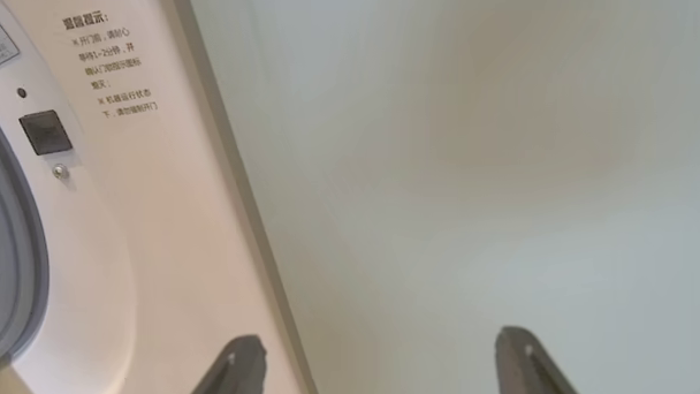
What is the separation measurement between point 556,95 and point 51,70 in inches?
9.47

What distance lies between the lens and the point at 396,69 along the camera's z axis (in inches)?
9.93

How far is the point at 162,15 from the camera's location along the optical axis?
256 mm

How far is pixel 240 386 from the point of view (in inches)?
3.52

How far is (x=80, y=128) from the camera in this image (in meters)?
0.30

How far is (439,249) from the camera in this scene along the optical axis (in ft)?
0.95

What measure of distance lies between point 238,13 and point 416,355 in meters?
0.20

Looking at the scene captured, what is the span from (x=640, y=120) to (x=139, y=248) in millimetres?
260

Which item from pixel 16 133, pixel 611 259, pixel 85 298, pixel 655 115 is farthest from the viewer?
pixel 85 298

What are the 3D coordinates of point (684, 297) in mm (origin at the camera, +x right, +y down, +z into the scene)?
(175, 52, 281)

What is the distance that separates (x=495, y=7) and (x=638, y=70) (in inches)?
2.60

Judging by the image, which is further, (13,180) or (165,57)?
(13,180)

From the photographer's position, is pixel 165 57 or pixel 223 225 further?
pixel 223 225

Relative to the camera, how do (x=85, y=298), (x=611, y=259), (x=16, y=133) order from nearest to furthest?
(x=611, y=259) → (x=16, y=133) → (x=85, y=298)

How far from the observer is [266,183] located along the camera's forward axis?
28.6 centimetres

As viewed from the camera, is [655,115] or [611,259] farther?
[611,259]

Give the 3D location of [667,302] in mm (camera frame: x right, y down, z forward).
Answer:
(167, 55, 284)

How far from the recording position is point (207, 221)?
300mm

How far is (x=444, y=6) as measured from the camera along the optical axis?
238 millimetres

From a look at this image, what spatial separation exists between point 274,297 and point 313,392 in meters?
0.08

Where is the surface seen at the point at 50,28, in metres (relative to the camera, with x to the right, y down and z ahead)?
(-0.131, -0.073, 0.264)

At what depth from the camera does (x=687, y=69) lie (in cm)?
23.4

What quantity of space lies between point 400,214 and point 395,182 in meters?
0.02
